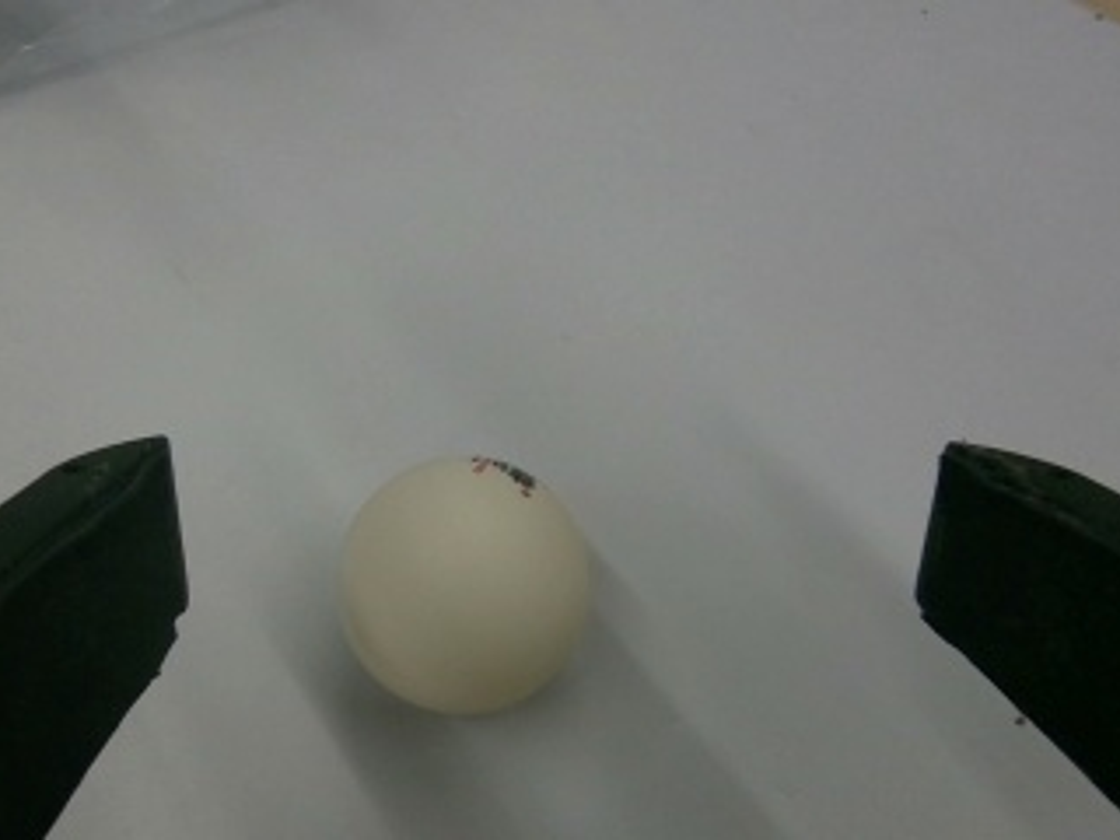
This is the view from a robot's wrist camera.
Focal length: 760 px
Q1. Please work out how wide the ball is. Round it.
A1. 4 cm

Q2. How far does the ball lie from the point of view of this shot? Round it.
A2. 10 cm

